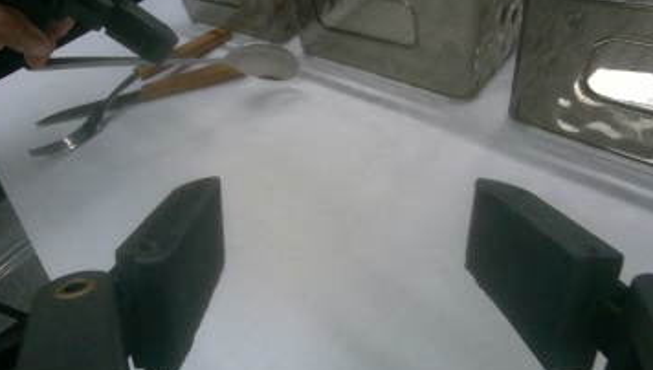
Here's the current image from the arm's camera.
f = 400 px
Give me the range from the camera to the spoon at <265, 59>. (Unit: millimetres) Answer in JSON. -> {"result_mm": 297}
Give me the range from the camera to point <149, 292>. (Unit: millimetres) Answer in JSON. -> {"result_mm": 66}
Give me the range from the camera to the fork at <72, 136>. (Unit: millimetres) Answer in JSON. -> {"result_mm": 321}
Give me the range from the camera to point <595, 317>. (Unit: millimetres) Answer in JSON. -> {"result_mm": 71}
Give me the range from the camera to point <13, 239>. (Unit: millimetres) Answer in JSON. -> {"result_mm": 1207}
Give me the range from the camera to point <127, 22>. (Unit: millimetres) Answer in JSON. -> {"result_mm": 239}
